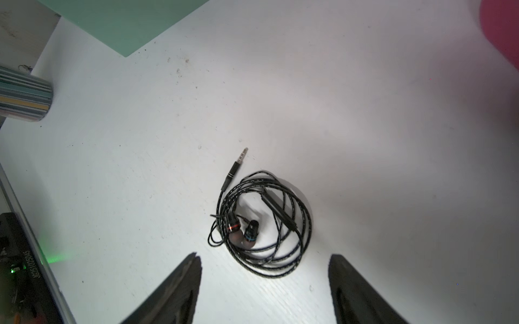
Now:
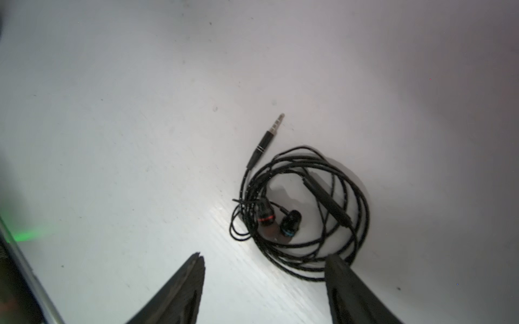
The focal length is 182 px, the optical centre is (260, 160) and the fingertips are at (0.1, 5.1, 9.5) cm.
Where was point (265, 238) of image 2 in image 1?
[235, 244]
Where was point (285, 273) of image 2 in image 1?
[252, 274]
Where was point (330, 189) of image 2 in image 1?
[282, 203]
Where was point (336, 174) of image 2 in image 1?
[286, 192]
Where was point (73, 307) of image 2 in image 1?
[89, 317]
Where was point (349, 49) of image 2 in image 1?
[290, 99]
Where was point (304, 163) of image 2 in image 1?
[262, 184]
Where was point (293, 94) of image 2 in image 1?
[253, 133]
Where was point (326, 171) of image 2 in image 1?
[279, 190]
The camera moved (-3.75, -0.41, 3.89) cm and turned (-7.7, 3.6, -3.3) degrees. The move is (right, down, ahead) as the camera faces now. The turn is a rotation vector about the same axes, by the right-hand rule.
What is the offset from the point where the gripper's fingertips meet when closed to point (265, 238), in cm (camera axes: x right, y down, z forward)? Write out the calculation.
Same point in image 1: (235, 244)
Lens distortion: small
Corrected for the turn = (235, 244) rotated by (7.7, -3.6, 3.3) degrees = (221, 215)
Parallax in x = 221 - 265 = -44 px
Pixels from centre = 221 - 260 = -39 px
Depth = (focal length * move right - pixels from centre * move ahead) / parallax = (182 * (-3.75) - (-39) * 3.89) / (-44) = (-682.5 - (-151.71)) / (-44) = -530.79 / (-44) = 12.1 cm
Right of the camera: about 0.3 cm
Down from the camera: about 4.8 cm
From the fingertips = (right, down, depth) - fingertips = (0.3, 4.8, 12.1) - (0.1, 5.1, 9.5) = (0.2, -0.3, 2.6) cm
If I closed now, would that point be between the fingertips? no
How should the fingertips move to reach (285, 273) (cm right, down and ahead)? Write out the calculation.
Same point in image 1: (252, 274)
Lens distortion: small
Corrected for the turn = (252, 274) rotated by (7.7, -3.6, 3.3) degrees = (236, 242)
Parallax in x = 236 - 285 = -49 px
Pixels from centre = 236 - 260 = -24 px
Depth = (focal length * move right - pixels from centre * move ahead) / parallax = (182 * (-3.75) - (-24) * 3.89) / (-49) = (-682.5 - (-93.36)) / (-49) = -589.14 / (-49) = 12.0 cm
Right of the camera: about 1.7 cm
Down from the camera: about 7.0 cm
From the fingertips = (right, down, depth) - fingertips = (1.7, 7.0, 12.0) - (0.1, 5.1, 9.5) = (1.6, 1.9, 2.5) cm
If I closed now, would that point be between the fingertips? no
